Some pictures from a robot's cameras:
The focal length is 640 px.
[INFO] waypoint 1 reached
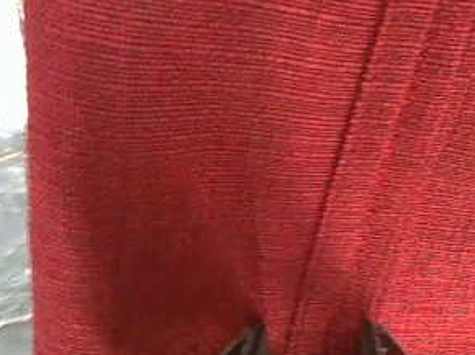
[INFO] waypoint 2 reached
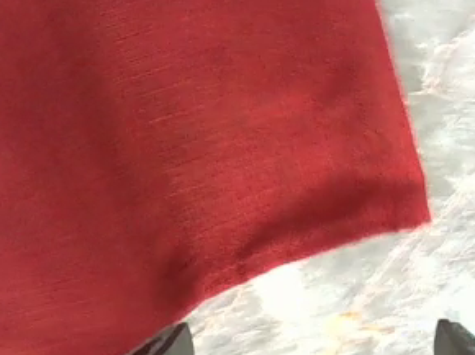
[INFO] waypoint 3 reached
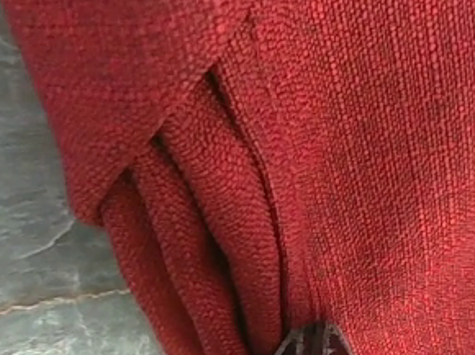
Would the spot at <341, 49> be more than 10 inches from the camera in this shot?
No
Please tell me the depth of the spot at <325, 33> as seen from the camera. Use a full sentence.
The spot at <325, 33> lies at roughly 4.5 inches from the camera.
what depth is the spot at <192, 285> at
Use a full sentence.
The z-distance from the camera to the spot at <192, 285> is 4.7 inches.
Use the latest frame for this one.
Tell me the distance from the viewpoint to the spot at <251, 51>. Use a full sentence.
By my estimate, the spot at <251, 51> is 4.2 inches from the camera.
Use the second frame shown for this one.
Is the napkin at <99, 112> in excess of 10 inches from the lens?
No
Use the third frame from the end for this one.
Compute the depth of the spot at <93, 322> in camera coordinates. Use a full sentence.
From where the picture was taken, the spot at <93, 322> is about 5.3 inches away.
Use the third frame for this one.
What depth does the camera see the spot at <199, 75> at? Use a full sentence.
The range from the camera to the spot at <199, 75> is 3.8 inches.
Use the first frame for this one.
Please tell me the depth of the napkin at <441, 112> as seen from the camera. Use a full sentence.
By my estimate, the napkin at <441, 112> is 5.0 inches from the camera.
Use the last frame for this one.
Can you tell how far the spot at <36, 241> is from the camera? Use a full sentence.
Measured from the camera, the spot at <36, 241> is 4.4 inches away.
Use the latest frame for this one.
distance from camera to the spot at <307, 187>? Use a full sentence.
The spot at <307, 187> has a depth from the camera of 4.9 inches.
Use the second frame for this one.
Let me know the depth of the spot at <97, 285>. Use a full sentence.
The camera is separated from the spot at <97, 285> by 8.4 inches.
